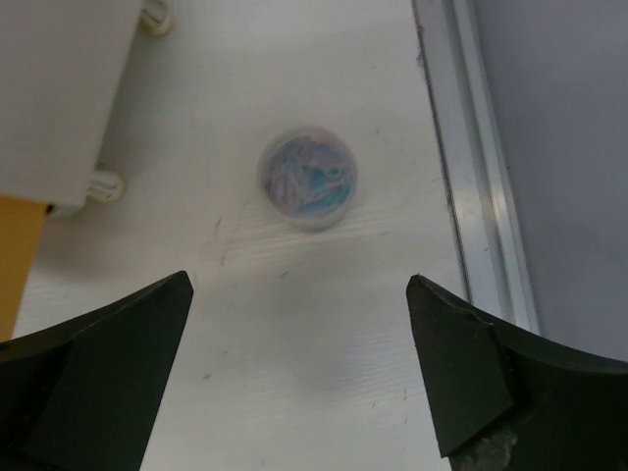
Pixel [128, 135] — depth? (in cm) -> 27.8 centimeters.
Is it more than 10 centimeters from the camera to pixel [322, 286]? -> Yes.
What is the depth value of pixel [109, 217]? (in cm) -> 27.8 centimeters.
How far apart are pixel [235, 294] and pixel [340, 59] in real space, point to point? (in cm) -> 18.6 centimeters.
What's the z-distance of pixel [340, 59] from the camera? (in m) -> 0.277 meters.
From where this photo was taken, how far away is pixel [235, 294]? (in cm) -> 27.5 centimeters.
